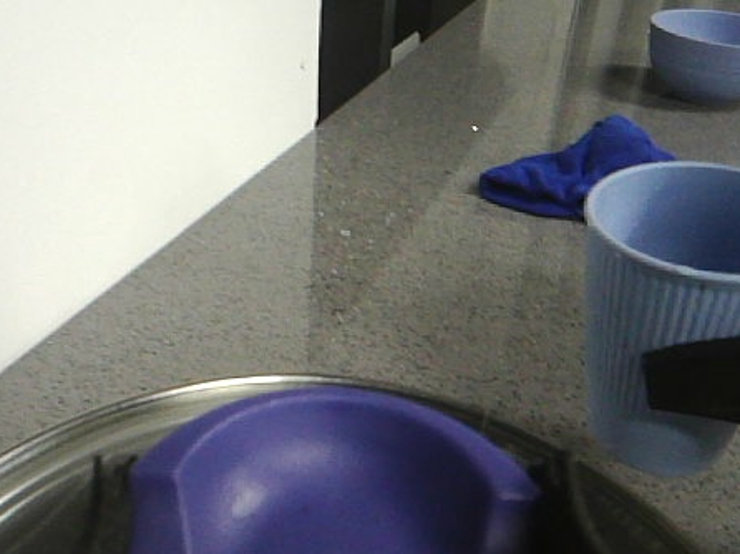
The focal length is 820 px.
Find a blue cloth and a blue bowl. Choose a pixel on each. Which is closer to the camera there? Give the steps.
Blue cloth: pixel (579, 168), depth ≈ 65.2 cm
Blue bowl: pixel (724, 53), depth ≈ 79.8 cm
Comparison: 65.2 < 79.8
Answer: blue cloth
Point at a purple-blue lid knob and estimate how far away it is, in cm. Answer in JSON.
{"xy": [319, 536], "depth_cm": 11.2}
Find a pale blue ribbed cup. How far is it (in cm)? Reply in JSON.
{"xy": [694, 276], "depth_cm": 27.5}
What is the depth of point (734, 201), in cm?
31.9
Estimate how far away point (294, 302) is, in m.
0.506
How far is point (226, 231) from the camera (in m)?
0.576
